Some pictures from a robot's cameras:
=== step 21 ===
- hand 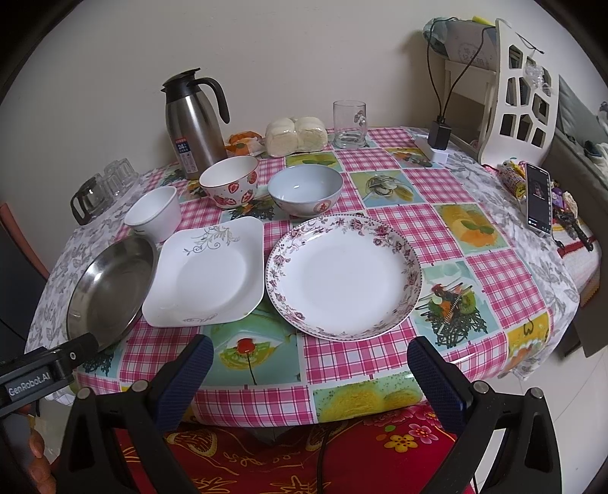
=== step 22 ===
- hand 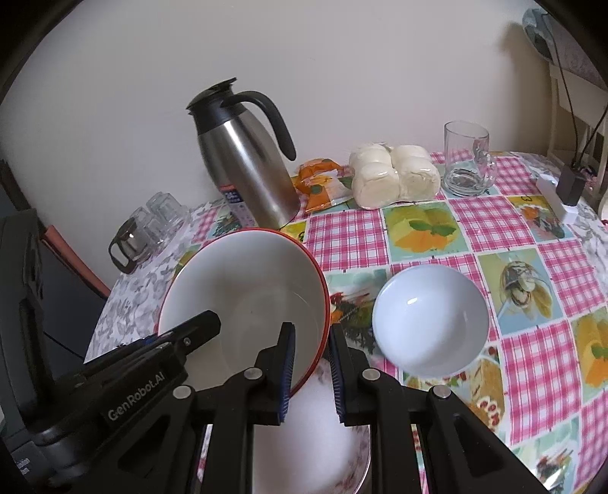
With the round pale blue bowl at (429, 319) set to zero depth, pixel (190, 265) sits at -0.07 meters.
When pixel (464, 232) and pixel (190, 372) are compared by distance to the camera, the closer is pixel (190, 372).
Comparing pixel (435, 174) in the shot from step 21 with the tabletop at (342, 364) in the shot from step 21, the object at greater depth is pixel (435, 174) in the shot from step 21.
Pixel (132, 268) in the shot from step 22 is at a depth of 0.51 meters.
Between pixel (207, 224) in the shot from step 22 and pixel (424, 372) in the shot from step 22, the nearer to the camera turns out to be pixel (424, 372) in the shot from step 22.
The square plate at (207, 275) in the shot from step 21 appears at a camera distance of 0.30 meters.
